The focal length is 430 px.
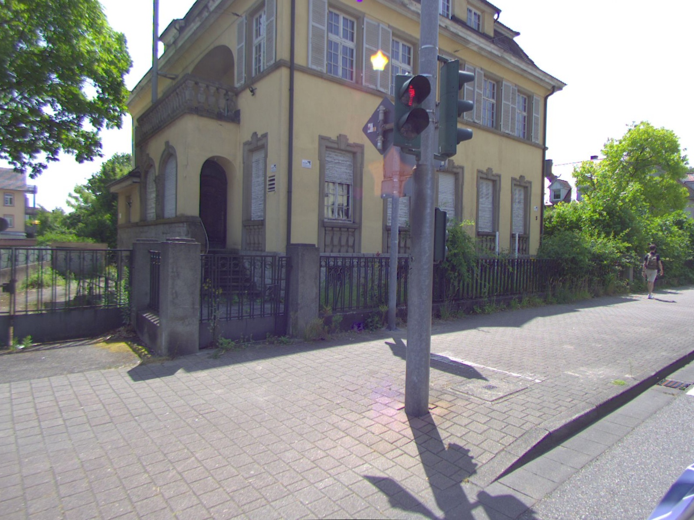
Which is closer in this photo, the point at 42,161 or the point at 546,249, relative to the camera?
the point at 546,249

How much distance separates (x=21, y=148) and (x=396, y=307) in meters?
15.1

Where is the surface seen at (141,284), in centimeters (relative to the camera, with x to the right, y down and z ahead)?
(-341, 39, 723)

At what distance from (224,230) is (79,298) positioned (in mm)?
5592

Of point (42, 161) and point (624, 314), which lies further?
point (42, 161)

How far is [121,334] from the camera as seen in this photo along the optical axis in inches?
276

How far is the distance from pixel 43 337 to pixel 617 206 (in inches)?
829

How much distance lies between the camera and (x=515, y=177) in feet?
58.2

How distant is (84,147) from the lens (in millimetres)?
16460

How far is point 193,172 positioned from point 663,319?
12.5m

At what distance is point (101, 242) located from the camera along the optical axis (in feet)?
133

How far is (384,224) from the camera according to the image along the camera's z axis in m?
13.3

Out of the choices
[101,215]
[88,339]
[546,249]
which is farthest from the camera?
[101,215]

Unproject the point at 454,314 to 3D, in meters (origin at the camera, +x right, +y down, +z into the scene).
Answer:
(2.35, 1.13, 9.29)

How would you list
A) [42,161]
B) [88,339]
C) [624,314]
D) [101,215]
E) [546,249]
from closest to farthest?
1. [88,339]
2. [624,314]
3. [546,249]
4. [42,161]
5. [101,215]

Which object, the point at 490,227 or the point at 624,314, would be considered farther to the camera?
the point at 490,227

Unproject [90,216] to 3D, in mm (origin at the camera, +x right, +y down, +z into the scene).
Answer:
(-24437, -4030, 41538)

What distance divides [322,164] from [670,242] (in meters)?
18.8

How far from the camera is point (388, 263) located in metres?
13.3

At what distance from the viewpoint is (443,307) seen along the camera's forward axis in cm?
899

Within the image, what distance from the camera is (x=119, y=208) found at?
19572 millimetres

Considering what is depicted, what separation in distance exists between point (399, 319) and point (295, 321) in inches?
79.8

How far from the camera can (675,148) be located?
3133 cm
